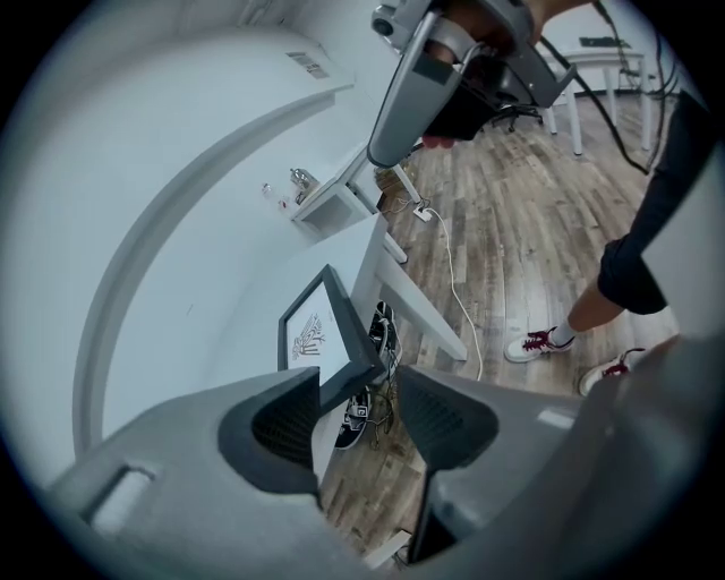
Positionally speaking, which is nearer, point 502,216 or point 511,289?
point 511,289

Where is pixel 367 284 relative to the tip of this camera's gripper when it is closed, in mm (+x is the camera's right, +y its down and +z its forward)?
(-2, -56, 87)

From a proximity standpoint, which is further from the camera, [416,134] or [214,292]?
[214,292]

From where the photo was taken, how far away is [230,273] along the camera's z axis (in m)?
0.90

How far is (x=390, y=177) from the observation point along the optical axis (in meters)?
1.82

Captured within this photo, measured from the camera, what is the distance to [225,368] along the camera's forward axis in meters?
0.39

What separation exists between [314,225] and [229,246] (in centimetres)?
65.1

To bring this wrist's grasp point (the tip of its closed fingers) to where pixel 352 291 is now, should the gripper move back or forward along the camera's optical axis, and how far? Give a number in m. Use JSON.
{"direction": "forward", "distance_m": 0.069}

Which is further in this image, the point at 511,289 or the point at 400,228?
the point at 400,228

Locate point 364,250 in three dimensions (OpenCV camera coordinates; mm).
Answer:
(2, -44, 205)

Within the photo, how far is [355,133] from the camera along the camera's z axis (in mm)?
1726

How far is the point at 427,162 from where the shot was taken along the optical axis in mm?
1837

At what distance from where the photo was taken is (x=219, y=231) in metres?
0.85

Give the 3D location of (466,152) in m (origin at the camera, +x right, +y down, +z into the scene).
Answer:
(1.145, -1.493, 1.422)

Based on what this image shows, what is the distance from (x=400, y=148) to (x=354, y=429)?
38.71 inches

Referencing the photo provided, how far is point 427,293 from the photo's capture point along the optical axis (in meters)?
0.97

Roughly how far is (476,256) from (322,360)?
1034 millimetres

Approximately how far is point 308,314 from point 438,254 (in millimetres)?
1067

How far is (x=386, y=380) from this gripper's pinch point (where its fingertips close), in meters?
0.84

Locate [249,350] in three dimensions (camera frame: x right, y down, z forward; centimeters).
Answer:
(-23.4, 13.3, 30.6)

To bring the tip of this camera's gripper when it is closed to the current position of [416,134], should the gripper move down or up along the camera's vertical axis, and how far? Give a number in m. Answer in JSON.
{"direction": "up", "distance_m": 0.148}

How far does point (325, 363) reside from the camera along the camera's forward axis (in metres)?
0.13

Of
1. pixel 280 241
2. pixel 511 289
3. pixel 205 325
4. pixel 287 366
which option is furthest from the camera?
pixel 280 241

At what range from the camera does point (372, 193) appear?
1890 millimetres

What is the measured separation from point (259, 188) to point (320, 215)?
20.21 inches

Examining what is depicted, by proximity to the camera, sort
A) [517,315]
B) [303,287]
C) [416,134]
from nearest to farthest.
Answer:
[416,134] < [303,287] < [517,315]

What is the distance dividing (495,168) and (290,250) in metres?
1.82
